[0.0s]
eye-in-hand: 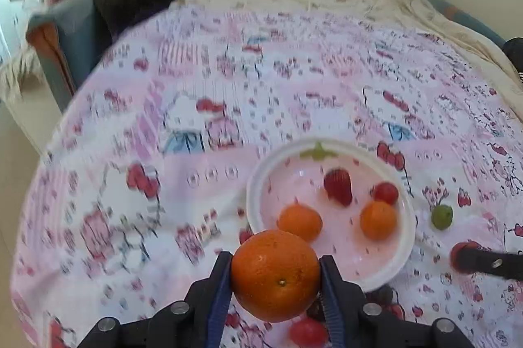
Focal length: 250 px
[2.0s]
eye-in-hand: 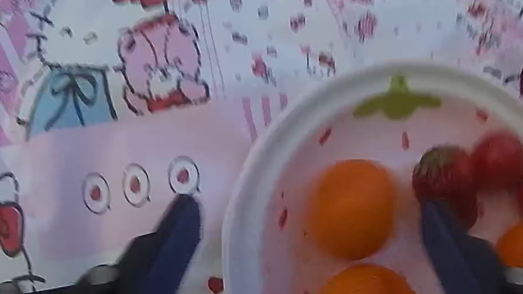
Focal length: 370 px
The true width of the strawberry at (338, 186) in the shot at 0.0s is 33 mm.
